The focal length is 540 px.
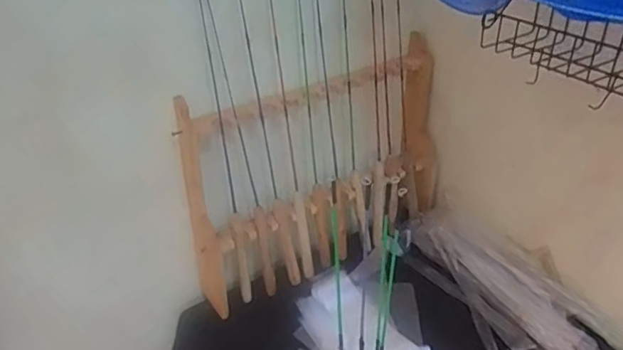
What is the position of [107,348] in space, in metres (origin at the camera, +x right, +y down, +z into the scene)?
(-0.362, 0.307, 0.958)

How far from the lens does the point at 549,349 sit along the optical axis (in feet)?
2.650

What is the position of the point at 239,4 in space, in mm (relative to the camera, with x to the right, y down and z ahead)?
(-101, -238, 756)

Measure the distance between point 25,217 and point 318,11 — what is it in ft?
1.689

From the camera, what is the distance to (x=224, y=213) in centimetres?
86.0

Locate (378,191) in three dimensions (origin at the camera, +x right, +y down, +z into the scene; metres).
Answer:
(0.126, 0.030, 1.009)

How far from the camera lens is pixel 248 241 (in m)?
0.891

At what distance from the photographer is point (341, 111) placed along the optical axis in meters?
0.918

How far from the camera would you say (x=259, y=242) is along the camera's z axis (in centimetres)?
90.3

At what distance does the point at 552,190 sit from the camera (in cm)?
85.6

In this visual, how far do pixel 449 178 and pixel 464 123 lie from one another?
0.111 m

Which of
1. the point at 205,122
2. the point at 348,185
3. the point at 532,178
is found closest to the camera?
the point at 205,122

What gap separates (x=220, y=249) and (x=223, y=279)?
59 millimetres

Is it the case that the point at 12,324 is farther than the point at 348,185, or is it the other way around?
the point at 348,185

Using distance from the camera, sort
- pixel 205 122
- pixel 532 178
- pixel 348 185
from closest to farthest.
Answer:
pixel 205 122 < pixel 532 178 < pixel 348 185

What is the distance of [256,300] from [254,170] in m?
0.246

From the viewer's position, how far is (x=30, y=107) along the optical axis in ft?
2.156

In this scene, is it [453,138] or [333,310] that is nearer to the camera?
[333,310]

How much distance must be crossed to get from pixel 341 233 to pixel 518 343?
1.135 feet

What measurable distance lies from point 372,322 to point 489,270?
21.8cm

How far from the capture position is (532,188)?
0.885 meters

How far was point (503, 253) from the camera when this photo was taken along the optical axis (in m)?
0.917
